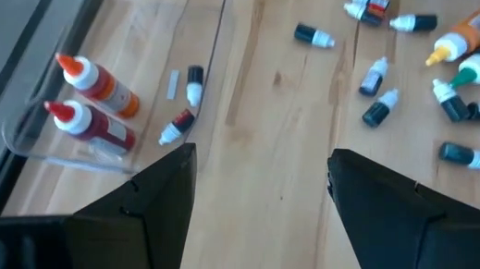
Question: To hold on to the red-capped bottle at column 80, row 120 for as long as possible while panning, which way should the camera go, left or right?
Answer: Left.

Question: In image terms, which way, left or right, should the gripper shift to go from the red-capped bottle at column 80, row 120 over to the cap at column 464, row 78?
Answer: Right.

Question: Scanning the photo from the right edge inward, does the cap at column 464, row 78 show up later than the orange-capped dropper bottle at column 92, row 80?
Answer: No.

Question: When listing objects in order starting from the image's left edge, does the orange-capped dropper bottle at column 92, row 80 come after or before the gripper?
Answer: Before.

